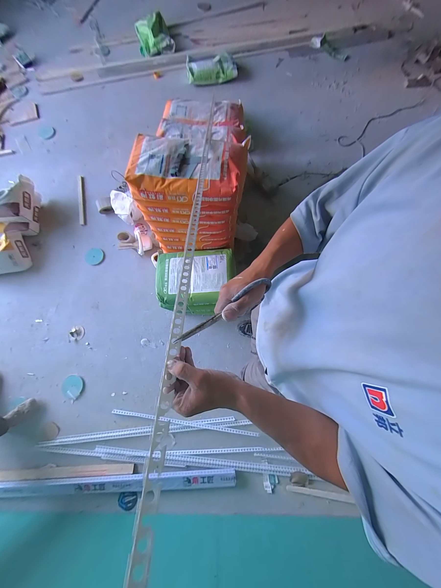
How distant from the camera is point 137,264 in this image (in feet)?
4.770

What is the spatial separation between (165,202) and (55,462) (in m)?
1.652

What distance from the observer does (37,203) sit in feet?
4.847

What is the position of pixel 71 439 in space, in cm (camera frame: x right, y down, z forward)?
(-94.3, 91.9, 119.6)

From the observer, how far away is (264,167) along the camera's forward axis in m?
1.533

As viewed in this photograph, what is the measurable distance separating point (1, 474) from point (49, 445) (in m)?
0.248

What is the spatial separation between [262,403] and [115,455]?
142.1cm

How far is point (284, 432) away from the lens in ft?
0.908

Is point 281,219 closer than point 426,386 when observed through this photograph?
No

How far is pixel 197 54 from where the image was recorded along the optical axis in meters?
1.711

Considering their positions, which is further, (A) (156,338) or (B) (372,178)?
(A) (156,338)

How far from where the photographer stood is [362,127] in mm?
1669

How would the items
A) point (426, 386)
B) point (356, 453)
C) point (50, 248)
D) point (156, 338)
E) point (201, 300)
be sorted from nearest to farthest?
1. point (426, 386)
2. point (356, 453)
3. point (201, 300)
4. point (156, 338)
5. point (50, 248)

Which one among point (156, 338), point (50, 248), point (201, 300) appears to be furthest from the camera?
point (50, 248)

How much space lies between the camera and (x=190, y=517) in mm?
1077

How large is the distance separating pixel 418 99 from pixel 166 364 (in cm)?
292.7

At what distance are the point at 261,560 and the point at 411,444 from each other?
137.7 centimetres

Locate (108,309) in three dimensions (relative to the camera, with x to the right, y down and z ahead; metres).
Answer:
(-0.836, 0.112, 1.415)

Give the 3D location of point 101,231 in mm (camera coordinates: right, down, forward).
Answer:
(-1003, -530, 1601)

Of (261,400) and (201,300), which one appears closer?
(261,400)

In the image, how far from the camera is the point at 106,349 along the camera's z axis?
4.442ft

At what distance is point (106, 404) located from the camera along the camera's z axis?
4.126 feet

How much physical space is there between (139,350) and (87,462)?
69.3cm
